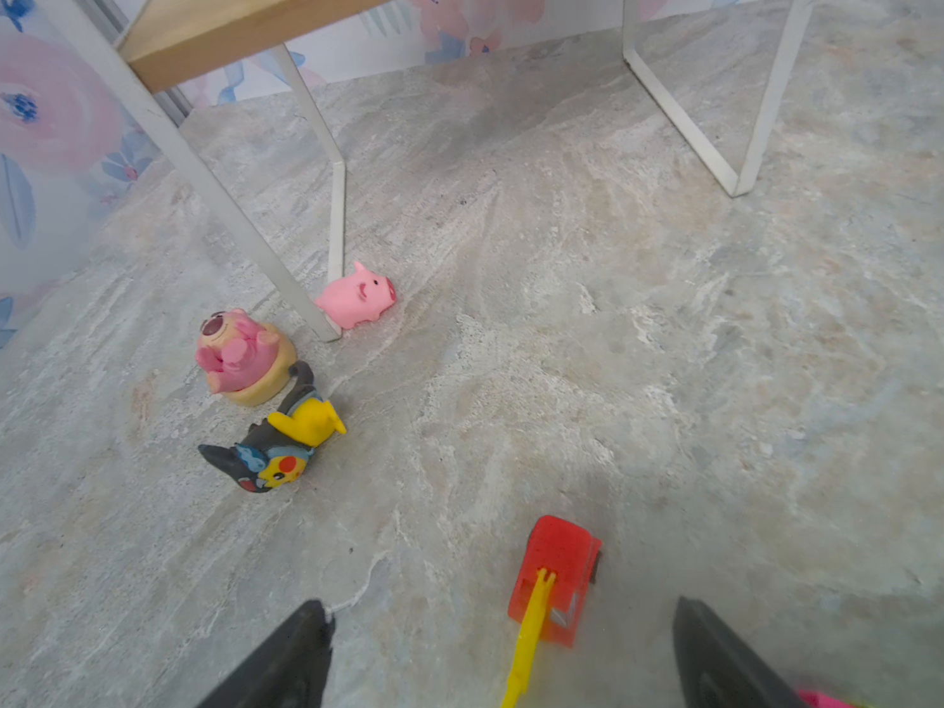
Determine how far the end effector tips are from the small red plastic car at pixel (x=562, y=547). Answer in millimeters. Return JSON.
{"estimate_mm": 84}

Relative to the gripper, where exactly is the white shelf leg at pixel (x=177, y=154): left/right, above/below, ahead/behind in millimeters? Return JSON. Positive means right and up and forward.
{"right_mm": -136, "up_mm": 86, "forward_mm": 143}

